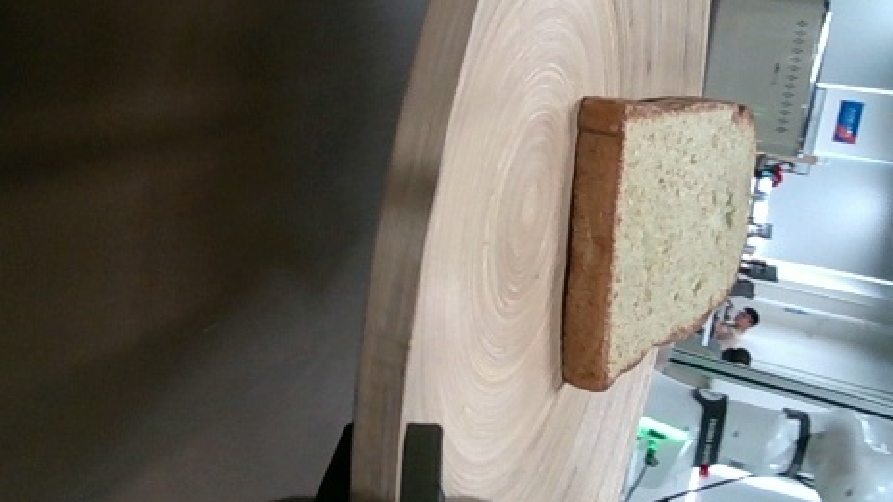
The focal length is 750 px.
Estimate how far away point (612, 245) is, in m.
0.27
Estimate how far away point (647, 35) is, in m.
0.30
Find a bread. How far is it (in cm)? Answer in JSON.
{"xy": [664, 166], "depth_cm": 29.5}
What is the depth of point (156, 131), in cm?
16.2
